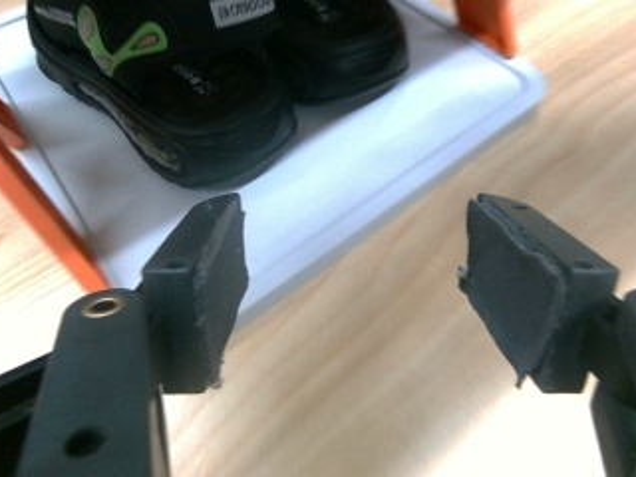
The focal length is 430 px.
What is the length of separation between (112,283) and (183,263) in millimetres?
121

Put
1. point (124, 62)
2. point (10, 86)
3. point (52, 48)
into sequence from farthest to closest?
1. point (10, 86)
2. point (52, 48)
3. point (124, 62)

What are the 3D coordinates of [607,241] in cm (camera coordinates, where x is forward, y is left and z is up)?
(18.9, -13.0, -0.1)

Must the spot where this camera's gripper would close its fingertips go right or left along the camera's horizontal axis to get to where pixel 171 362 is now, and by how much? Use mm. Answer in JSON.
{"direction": "left", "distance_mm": 34}

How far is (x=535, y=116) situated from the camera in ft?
0.749

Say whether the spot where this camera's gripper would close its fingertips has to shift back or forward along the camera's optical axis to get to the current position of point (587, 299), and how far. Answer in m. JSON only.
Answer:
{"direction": "back", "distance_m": 0.035}

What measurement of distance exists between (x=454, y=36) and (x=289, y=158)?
12.9 cm

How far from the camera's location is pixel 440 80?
235 mm

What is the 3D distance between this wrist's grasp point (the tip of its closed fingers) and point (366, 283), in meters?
0.081

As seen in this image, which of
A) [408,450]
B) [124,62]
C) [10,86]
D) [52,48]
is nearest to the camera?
[408,450]

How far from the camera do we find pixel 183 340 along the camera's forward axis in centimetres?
7.7

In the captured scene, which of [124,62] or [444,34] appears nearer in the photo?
[124,62]

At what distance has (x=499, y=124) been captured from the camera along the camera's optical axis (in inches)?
8.49

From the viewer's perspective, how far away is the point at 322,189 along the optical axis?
204mm

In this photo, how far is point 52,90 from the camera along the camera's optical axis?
243 mm

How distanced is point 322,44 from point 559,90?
5.46 inches

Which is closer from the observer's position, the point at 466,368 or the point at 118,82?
the point at 466,368

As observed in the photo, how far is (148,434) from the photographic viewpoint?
49 mm

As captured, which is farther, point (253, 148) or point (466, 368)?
point (253, 148)

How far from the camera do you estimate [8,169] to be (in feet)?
0.463

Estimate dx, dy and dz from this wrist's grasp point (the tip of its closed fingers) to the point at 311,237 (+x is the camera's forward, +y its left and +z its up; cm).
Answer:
(8.4, 1.0, -0.4)

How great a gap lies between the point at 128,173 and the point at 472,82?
0.607ft

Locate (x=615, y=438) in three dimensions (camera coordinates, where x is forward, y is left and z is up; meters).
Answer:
(0.065, -0.046, -0.031)

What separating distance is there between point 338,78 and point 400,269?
0.313ft

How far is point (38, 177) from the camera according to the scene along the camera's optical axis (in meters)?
0.208

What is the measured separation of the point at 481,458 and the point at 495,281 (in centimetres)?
8.9

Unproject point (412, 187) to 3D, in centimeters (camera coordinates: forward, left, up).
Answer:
(20.1, -4.4, 2.4)
